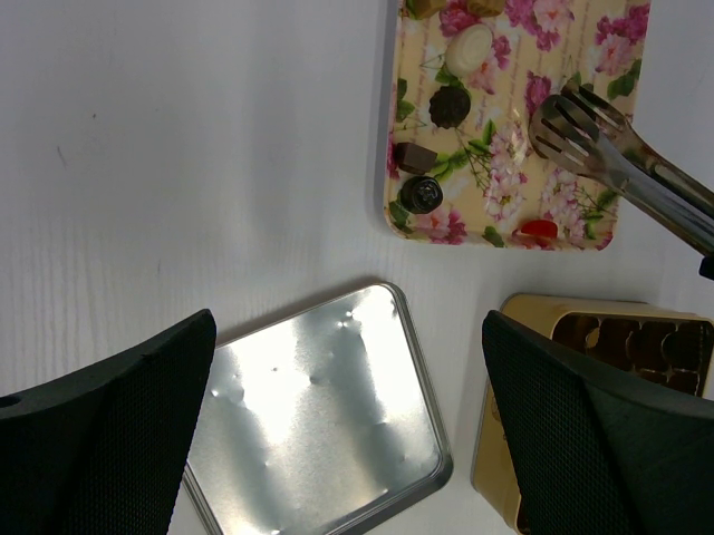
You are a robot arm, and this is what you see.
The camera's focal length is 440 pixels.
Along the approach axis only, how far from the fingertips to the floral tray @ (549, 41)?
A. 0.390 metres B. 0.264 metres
B. 0.264 metres

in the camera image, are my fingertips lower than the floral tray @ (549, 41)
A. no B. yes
B. yes

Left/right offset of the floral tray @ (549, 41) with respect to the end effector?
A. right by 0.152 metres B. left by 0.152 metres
A. right by 0.152 metres

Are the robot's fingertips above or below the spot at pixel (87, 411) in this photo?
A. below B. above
B. above

